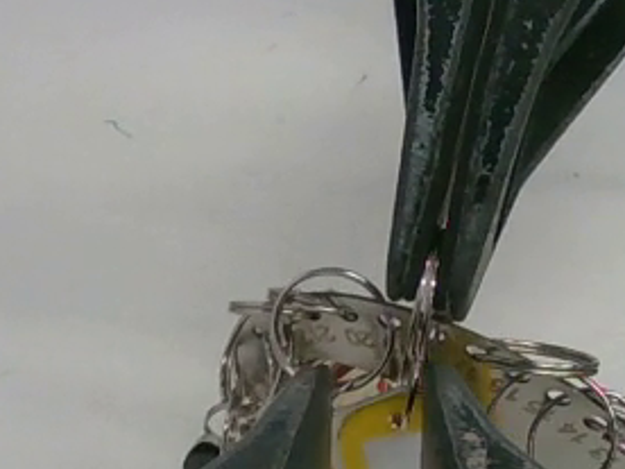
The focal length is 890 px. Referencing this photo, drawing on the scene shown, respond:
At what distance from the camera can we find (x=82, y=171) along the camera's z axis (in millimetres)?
386

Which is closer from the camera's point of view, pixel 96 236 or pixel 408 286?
pixel 408 286

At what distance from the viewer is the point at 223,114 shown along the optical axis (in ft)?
1.31

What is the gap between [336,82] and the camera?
40.6 centimetres

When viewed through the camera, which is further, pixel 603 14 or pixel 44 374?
pixel 44 374

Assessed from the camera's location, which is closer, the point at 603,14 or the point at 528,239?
the point at 603,14

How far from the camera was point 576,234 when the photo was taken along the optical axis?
336 millimetres

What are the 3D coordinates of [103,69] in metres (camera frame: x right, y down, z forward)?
(-0.098, -0.078, 0.429)

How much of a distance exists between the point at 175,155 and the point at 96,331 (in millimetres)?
92

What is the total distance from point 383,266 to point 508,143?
0.21m

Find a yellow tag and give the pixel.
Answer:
[356,463]

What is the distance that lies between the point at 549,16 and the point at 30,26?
38.7 centimetres

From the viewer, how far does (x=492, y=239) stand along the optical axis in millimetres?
135

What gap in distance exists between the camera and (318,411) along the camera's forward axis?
0.400 feet

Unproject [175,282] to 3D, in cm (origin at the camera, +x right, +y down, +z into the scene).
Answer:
(-5.1, 1.8, 34.1)

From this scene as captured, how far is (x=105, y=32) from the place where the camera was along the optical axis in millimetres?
448

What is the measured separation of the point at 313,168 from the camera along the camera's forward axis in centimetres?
37.3

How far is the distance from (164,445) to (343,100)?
17.6 centimetres
